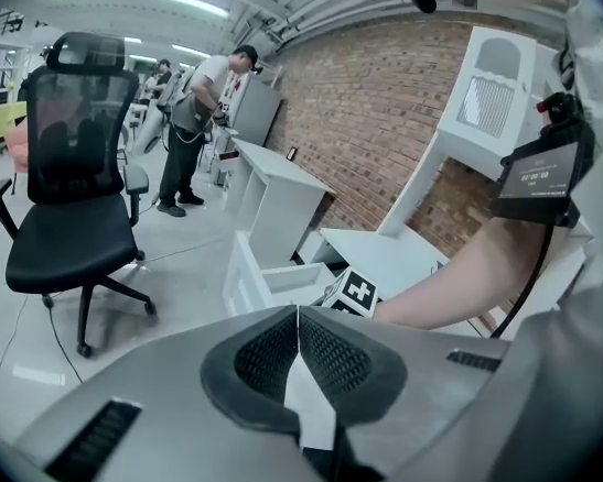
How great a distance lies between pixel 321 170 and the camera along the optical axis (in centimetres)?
138.4

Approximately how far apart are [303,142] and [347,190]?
0.818 meters

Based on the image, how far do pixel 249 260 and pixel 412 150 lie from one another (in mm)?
1081

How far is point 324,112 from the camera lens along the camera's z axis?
52.02 inches

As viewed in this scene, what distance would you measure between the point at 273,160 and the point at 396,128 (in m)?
0.982

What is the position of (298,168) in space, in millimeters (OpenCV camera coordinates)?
(-29, -658, 1430)

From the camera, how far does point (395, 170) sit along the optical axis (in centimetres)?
90.7

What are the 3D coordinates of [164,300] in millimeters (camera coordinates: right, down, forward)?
(-756, 354, 759)

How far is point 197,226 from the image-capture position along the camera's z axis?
1357mm

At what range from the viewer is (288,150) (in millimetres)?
1765

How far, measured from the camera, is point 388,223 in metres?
0.711

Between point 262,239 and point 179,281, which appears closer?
point 179,281

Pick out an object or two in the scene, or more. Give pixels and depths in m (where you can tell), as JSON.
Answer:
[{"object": "white cabinet", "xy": [277, 192], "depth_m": 0.986}, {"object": "black office chair", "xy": [67, 197]}, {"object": "brick wall", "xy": [387, 109], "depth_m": 0.880}, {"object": "person", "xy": [197, 120]}, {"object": "pale floor", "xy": [168, 252], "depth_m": 1.005}]

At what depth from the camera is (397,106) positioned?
32.50 inches

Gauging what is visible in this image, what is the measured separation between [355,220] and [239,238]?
974 mm

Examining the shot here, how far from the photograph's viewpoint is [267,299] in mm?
245

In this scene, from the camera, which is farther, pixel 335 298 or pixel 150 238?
pixel 150 238

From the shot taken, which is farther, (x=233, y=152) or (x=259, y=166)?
(x=233, y=152)
